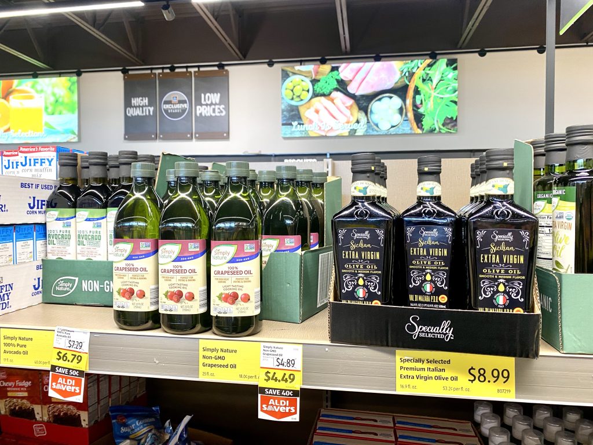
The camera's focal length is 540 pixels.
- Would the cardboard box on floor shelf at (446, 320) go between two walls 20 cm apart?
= no
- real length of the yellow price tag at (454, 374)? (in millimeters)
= 162
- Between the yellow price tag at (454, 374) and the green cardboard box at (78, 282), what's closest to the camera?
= yellow price tag
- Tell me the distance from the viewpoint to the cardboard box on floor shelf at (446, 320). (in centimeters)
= 72.3
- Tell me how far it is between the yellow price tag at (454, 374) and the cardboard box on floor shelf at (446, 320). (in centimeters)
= 7.7
